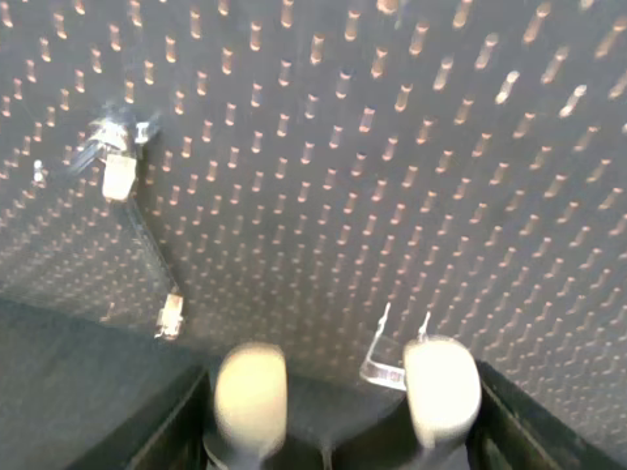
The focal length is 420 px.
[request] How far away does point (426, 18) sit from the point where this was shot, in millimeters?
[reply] 148 millimeters
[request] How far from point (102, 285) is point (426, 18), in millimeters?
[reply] 317 millimeters
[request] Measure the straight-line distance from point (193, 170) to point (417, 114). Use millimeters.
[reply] 122 millimeters
